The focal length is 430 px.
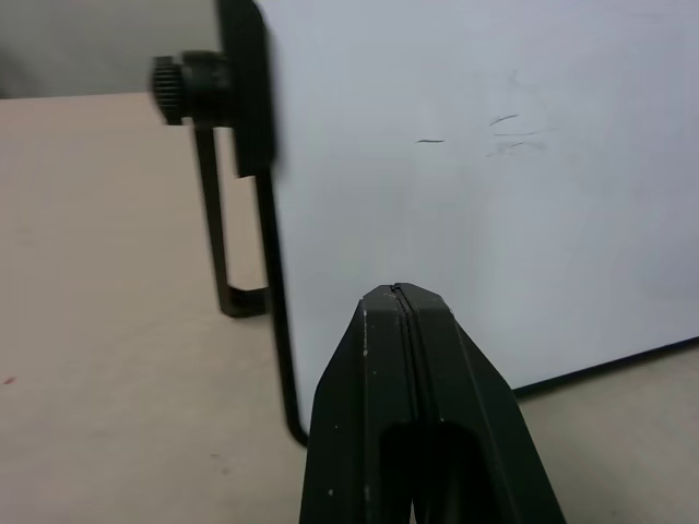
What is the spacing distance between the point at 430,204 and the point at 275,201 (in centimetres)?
4.2

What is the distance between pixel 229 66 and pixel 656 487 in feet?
0.565

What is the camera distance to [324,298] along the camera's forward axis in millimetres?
116

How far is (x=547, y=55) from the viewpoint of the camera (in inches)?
4.50

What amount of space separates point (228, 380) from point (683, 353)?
185 mm

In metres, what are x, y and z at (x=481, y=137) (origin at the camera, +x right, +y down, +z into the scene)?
(0.036, -0.034, 0.116)

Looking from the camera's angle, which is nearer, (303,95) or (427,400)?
(427,400)

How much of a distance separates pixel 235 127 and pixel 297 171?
0.69 inches

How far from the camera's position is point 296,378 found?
124 mm

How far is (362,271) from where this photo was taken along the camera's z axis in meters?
0.116

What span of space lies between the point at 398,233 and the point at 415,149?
0.022 metres

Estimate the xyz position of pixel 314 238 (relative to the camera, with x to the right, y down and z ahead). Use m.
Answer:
(-0.009, -0.006, 0.110)

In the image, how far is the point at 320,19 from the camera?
9.6 centimetres

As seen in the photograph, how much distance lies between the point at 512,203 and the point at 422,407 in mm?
84

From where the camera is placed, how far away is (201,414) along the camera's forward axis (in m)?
0.153

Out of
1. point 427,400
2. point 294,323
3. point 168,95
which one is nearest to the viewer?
point 427,400

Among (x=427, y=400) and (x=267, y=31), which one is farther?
(x=267, y=31)

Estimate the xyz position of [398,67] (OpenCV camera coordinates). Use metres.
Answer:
(0.012, -0.048, 0.104)

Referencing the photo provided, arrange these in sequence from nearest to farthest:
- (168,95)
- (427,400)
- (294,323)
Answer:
(427,400)
(168,95)
(294,323)

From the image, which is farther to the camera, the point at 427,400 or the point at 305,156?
the point at 305,156

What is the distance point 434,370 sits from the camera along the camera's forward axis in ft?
0.211

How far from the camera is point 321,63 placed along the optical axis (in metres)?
0.099

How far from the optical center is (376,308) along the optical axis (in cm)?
7.8
